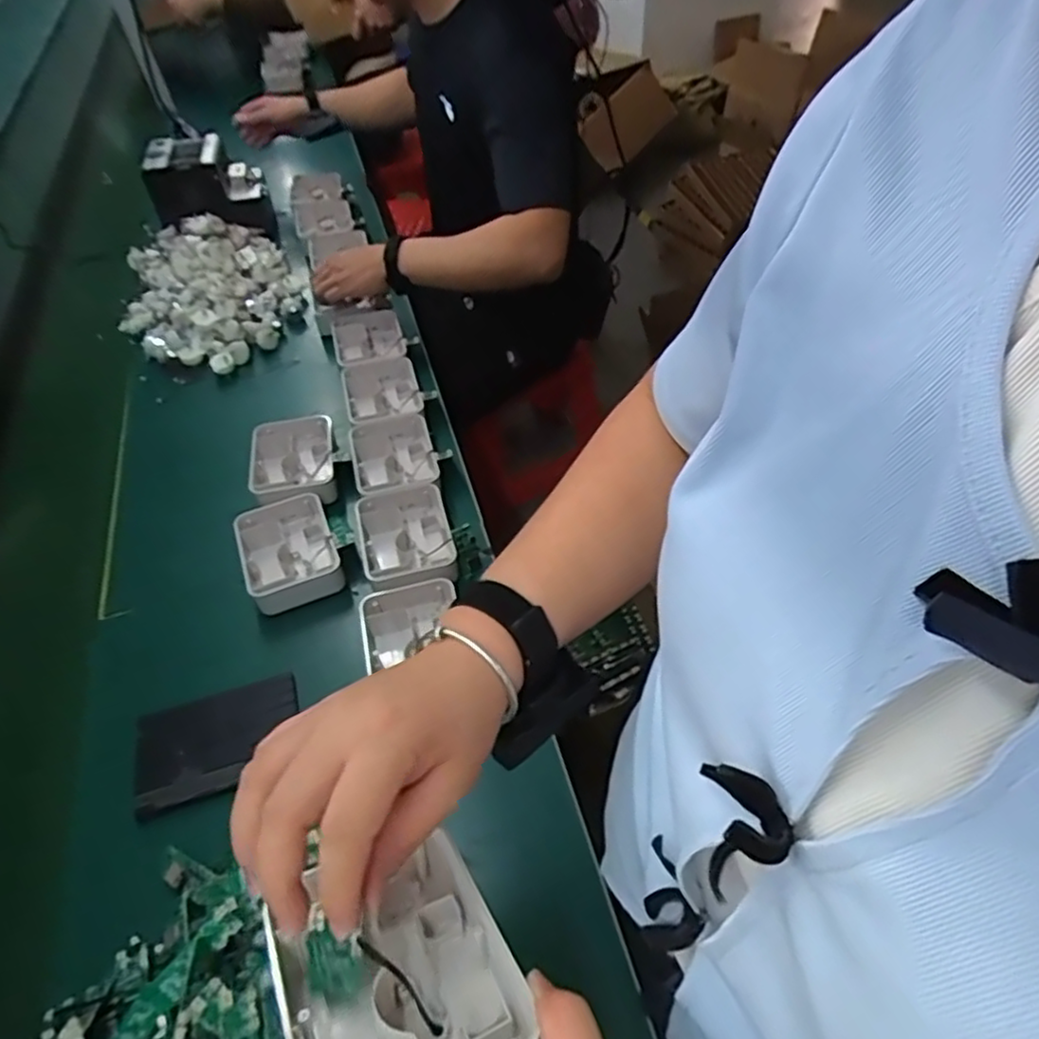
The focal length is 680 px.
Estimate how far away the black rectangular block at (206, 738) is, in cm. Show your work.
Edges: (135, 759), (298, 709)
True size ~ 16.3 cm
Apparent size = sqrt((298 - 135)**2 + (759 - 709)**2) = 170 px
Depth = focal length * true size / apparent size = 680 * 16.3 / 170 = 65.2 cm
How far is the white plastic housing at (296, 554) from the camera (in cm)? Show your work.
Edges: (272, 503), (306, 605)
True size ~ 12.2 cm
Apparent size = sqrt((306 - 272)**2 + (605 - 503)**2) = 108 px
Depth = focal length * true size / apparent size = 680 * 12.2 / 108 = 76.8 cm
